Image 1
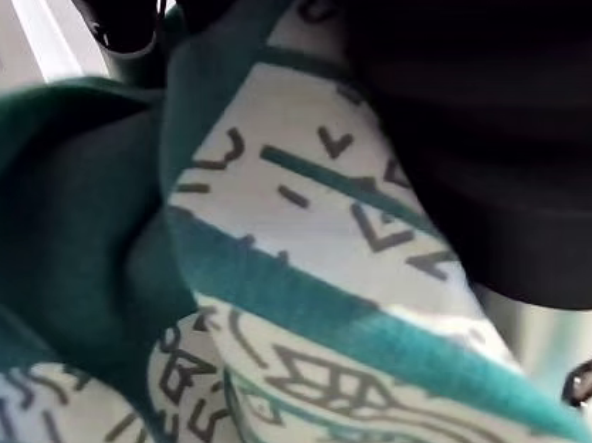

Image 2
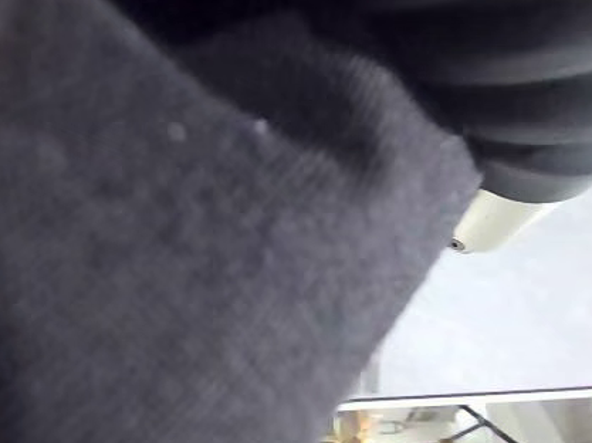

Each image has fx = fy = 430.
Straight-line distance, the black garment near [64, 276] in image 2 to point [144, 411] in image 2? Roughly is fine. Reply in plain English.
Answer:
About 2 cm apart.
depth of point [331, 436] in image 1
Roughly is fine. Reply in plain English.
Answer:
8 cm from the camera.
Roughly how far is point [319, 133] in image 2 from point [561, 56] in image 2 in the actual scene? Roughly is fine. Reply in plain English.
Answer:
roughly 4 cm
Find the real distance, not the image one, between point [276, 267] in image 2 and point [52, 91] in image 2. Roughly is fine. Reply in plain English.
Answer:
Just about 4 cm.
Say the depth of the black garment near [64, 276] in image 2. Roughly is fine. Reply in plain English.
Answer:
It's about 6 cm away.
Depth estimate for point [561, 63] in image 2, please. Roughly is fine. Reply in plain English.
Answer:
I'd estimate 6 cm.
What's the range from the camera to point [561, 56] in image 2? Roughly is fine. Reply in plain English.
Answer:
It's 6 cm away.
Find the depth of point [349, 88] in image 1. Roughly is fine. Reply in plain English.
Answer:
I'd say 7 cm.
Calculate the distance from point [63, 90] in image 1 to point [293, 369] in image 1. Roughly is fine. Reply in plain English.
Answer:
Straight line: 6 cm.
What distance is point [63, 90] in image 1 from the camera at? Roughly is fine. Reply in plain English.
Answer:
Somewhere near 8 cm.
